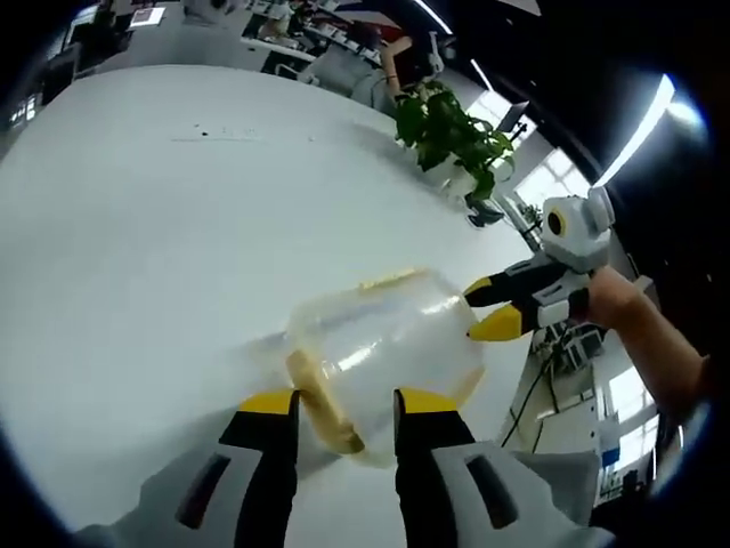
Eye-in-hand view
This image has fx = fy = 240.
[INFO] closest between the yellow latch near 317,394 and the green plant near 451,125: The yellow latch
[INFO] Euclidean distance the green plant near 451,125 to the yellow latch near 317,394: 0.62 meters
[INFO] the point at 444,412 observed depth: 0.08 meters
